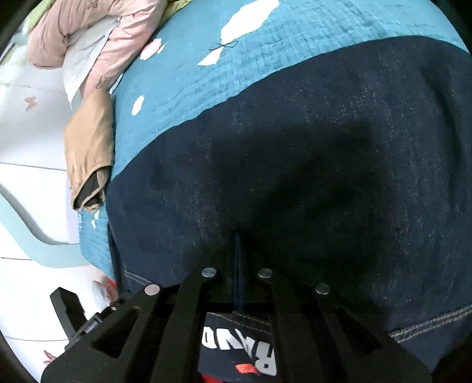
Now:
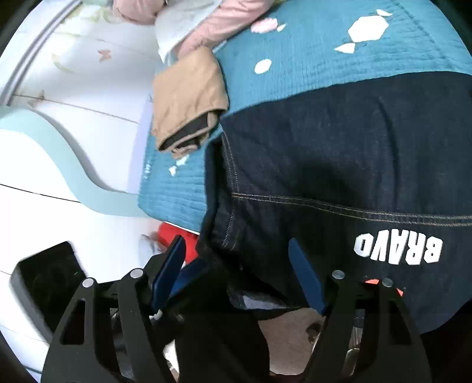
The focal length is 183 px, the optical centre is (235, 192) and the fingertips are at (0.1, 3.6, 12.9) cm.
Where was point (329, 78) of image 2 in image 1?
[184, 111]
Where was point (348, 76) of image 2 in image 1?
[204, 102]
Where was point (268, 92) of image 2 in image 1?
[137, 140]
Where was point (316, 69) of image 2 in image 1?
[175, 101]
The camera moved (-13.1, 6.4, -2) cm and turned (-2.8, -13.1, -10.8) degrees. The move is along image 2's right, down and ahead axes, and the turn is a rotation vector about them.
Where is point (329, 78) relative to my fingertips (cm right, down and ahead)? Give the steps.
In image 1: (184, 111)
Lens distortion: too large to triangulate
Depth ≈ 19.6 cm
Right of the camera ≈ 13.4 cm
Down from the camera ≈ -16.2 cm
From the fingertips = (right, down, depth) − fingertips = (13.4, -16.2, 19.6) − (0.1, 3.6, 12.9) = (13.3, -19.8, 6.7) cm
Between the fingers? no
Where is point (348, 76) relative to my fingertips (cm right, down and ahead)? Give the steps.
In image 1: (204, 102)
Lens distortion: too large to triangulate
Depth ≈ 17.4 cm
Right of the camera ≈ 15.4 cm
Down from the camera ≈ -15.8 cm
From the fingertips = (right, down, depth) − fingertips = (15.4, -15.8, 17.4) − (0.1, 3.6, 12.9) = (15.3, -19.4, 4.5) cm
Between the fingers? no
